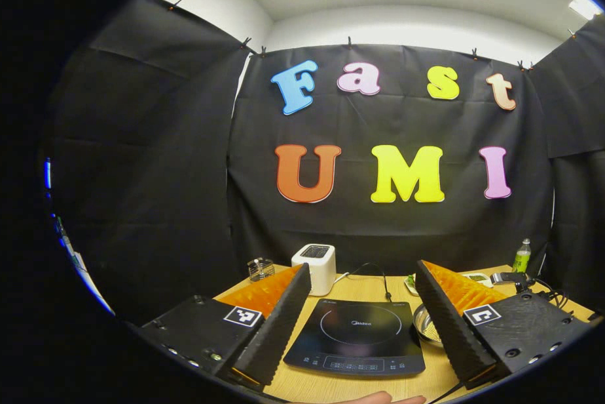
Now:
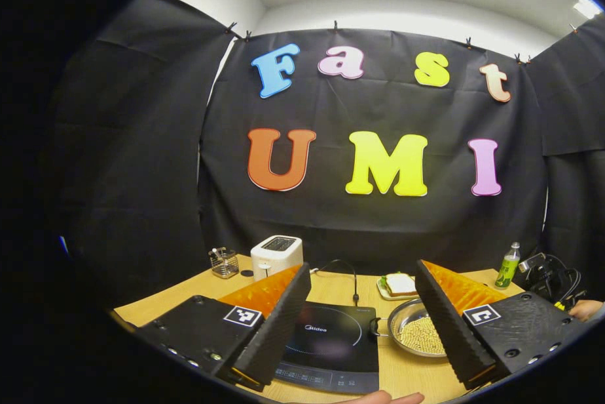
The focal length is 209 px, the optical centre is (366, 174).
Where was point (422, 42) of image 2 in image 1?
[432, 56]
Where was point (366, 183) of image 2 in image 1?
[389, 192]
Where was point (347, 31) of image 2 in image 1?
[361, 47]
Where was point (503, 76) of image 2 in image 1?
[508, 85]
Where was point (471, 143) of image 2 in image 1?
[481, 151]
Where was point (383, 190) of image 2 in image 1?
[405, 198]
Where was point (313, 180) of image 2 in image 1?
[341, 191]
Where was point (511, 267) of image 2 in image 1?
[524, 261]
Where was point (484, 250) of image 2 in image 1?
[497, 247]
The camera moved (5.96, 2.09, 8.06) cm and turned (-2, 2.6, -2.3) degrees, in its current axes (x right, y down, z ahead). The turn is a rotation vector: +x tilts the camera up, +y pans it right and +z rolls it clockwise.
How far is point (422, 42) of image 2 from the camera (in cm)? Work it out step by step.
Match in image 1: (432, 56)
Lens distortion: too large to triangulate
Depth ≈ 95.8 cm
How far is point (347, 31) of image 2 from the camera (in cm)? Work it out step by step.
Match in image 1: (361, 47)
Lens distortion: too large to triangulate
Depth ≈ 94.2 cm
